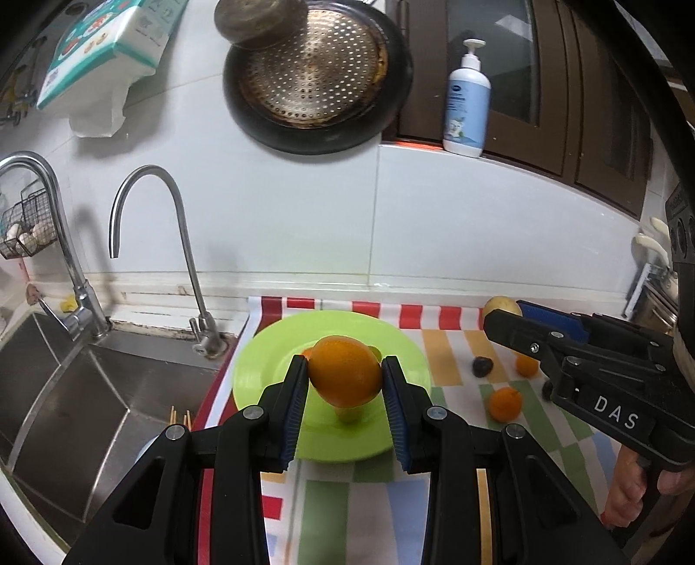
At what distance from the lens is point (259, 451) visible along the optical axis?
6.6 centimetres

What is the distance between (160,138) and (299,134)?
0.219 m

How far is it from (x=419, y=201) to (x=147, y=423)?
1.476ft

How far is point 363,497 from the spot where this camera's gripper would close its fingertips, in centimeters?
14.7

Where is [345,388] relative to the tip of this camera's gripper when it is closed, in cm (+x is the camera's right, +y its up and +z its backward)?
(0.1, -0.5, 2.1)

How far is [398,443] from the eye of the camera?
77mm

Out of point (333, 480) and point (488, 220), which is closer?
point (333, 480)

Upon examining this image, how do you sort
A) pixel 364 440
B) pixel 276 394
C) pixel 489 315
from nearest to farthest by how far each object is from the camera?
pixel 276 394
pixel 489 315
pixel 364 440

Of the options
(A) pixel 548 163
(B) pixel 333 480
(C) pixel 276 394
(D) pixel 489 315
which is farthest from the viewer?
(A) pixel 548 163

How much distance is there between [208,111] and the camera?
25.5cm

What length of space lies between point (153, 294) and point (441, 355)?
48.2 centimetres

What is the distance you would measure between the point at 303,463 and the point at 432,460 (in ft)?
0.616

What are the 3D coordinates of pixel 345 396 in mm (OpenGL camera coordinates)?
(0, -44, -110)

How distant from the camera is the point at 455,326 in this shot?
38.5 centimetres

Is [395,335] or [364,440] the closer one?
[364,440]

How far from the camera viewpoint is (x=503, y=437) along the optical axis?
0.062 metres

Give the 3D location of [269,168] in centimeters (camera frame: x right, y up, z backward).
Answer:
(-9.7, 16.2, -30.5)

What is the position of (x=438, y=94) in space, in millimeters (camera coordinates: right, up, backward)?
(140, 300, -298)

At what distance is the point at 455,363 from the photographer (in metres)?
0.322

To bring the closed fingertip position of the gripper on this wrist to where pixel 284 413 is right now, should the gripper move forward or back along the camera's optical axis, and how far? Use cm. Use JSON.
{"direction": "back", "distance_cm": 5.1}

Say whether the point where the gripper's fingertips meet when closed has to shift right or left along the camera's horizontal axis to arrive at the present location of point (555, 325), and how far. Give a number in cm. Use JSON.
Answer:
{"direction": "right", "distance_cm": 13.0}

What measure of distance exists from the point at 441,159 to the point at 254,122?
235mm

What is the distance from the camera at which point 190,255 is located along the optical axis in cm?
26.7

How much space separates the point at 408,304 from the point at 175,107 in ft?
1.487

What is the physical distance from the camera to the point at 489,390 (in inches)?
11.00

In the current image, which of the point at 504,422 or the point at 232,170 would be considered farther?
the point at 232,170

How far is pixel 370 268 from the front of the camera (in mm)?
383
